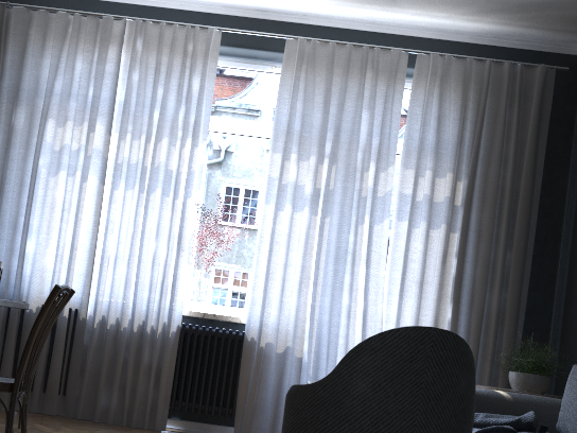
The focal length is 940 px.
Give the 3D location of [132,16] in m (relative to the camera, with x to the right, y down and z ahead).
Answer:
(-1.12, -1.42, 6.74)

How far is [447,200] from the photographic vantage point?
6487mm

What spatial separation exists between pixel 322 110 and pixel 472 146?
1.03 metres

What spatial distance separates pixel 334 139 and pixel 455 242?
1.06 metres

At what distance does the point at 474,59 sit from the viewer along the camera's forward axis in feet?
21.7

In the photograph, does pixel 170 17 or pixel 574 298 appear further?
pixel 170 17

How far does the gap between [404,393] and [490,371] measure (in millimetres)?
3582

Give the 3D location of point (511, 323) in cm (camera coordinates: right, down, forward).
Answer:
(147, 71, 635)

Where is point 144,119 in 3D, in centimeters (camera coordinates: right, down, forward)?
(-99, -67, 648)

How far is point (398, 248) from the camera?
21.0 feet

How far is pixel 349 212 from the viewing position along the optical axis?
6385 mm

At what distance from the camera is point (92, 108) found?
644cm

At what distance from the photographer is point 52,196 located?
6.37 meters

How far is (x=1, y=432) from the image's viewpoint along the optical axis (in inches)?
198

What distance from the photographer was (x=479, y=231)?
646 cm

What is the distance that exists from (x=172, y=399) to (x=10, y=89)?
241cm

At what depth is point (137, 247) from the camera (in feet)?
20.7

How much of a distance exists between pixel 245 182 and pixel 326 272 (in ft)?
3.17

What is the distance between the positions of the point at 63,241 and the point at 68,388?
101 centimetres

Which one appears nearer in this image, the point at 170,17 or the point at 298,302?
the point at 298,302
